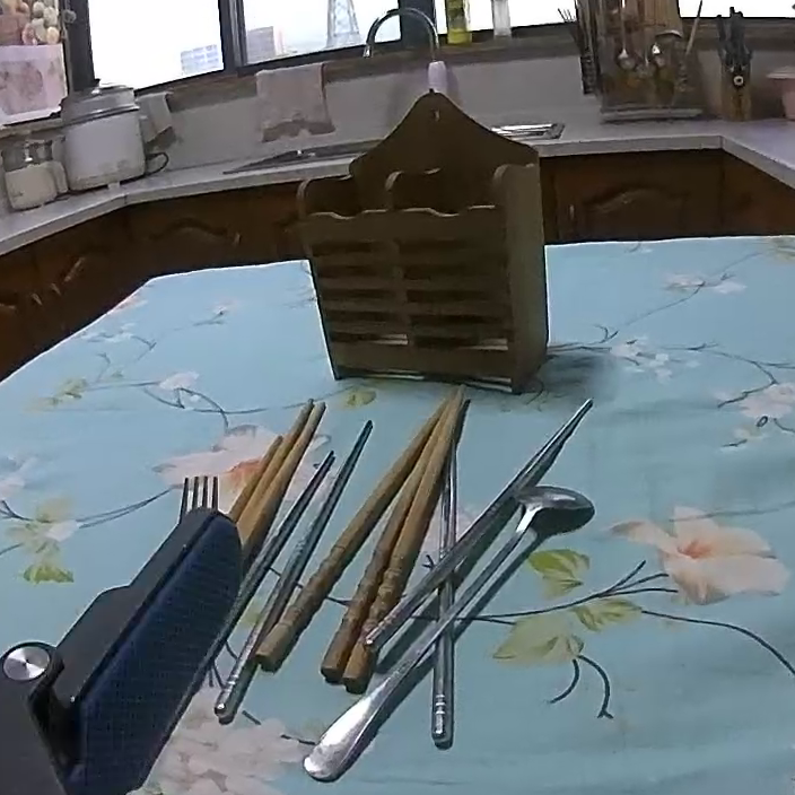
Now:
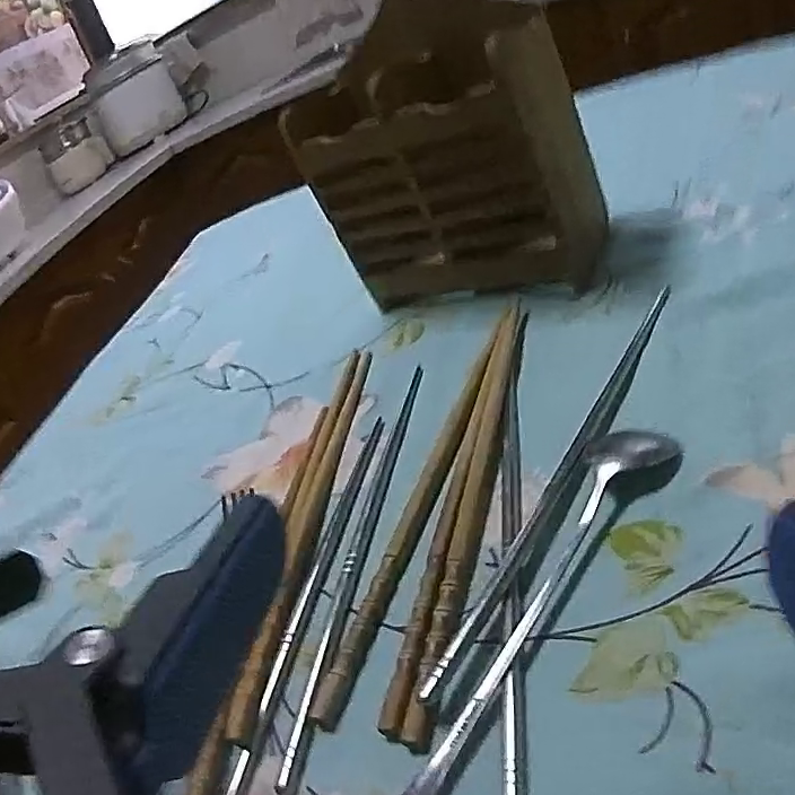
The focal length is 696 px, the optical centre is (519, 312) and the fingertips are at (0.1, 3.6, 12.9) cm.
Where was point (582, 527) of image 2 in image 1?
[508, 548]
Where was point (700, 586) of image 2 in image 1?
[602, 596]
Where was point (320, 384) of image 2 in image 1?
[274, 419]
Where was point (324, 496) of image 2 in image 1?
[276, 502]
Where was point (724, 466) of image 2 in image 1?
[626, 521]
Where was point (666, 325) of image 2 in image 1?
[587, 424]
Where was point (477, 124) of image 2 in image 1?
[465, 236]
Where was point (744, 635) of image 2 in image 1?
[636, 630]
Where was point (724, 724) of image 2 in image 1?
[620, 687]
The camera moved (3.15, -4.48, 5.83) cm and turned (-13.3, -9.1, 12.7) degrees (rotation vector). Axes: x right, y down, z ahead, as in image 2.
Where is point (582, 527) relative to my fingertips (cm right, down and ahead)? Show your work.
In image 1: (508, 548)
Lens distortion: small
Without the rotation = (508, 548) rotated by (13.3, 9.1, -12.7) degrees = (650, 366)
Parallax in y = 366 - 527 = -161 px
Pixels from centre = 366 - 312 = 54 px
Depth = (focal length * move down - pixels from centre * move ahead) / parallax = (696 * (-4.48) - 54 * 5.83) / (-161) = (-3118.08 - 314.82) / (-161) = -3432.9 / (-161) = 21.3 cm
Right of the camera: about 2.0 cm
Down from the camera: about 6.9 cm
Offset = (right, down, depth) - fingertips = (2.0, 6.9, 21.3) - (0.1, 3.6, 12.9) = (1.9, 3.3, 8.4) cm
Is that point where the fingertips would close? no
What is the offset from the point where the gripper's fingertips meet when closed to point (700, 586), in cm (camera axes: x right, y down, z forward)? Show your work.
In image 1: (602, 596)
Lens distortion: large, but it mostly cancels out here
Without the rotation = (602, 596) rotated by (13.3, 9.1, -12.7) degrees = (750, 393)
Parallax in y = 393 - 586 = -193 px
Pixels from centre = 393 - 312 = 81 px
Depth = (focal length * move down - pixels from centre * move ahead) / parallax = (696 * (-4.48) - 81 * 5.83) / (-193) = (-3118.08 - 472.23) / (-193) = -3590.31 / (-193) = 18.6 cm
Right of the camera: about 5.3 cm
Down from the camera: about 8.0 cm
Offset = (right, down, depth) - fingertips = (5.3, 8.0, 18.6) - (0.1, 3.6, 12.9) = (5.2, 4.4, 5.7) cm
Is that point where the fingertips would close? no
